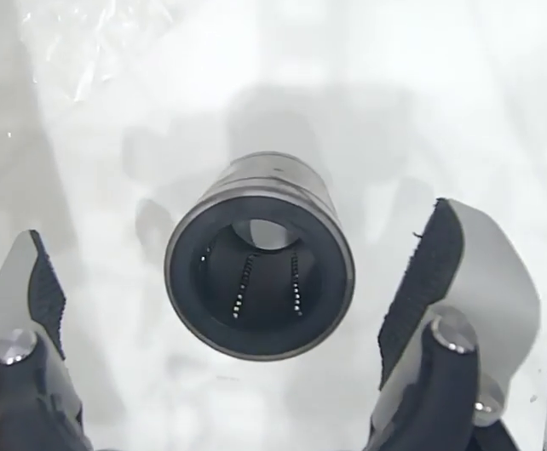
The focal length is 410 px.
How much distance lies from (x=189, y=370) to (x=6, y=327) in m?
0.13

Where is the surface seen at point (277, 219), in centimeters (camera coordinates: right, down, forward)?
(0.0, -0.2, 9.6)

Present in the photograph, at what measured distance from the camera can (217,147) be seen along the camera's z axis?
0.17 m

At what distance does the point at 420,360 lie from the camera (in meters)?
0.08

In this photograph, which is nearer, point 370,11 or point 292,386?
point 370,11

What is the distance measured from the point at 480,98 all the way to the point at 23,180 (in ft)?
0.64

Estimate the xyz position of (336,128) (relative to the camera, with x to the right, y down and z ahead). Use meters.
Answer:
(0.023, -0.038, 0.160)

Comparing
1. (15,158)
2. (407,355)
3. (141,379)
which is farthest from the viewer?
(141,379)

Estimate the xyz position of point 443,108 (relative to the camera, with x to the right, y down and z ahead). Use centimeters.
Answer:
(6.4, -4.5, 15.6)

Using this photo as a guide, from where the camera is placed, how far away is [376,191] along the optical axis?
16.7 cm

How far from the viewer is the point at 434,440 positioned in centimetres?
7.1

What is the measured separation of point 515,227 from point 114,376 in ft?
0.66

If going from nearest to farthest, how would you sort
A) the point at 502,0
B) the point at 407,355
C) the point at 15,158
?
the point at 407,355 → the point at 502,0 → the point at 15,158

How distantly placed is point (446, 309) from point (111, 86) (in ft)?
0.48

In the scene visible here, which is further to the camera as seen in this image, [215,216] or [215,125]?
[215,125]

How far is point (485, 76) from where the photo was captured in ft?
0.50

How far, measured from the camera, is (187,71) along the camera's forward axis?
157mm

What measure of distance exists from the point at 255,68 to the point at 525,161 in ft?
0.37

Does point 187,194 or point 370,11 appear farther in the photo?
point 187,194

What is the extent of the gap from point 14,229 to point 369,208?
0.536 ft

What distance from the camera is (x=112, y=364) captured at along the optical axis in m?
0.20

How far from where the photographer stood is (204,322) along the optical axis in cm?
10.8

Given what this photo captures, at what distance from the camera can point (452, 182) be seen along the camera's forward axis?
0.540 ft
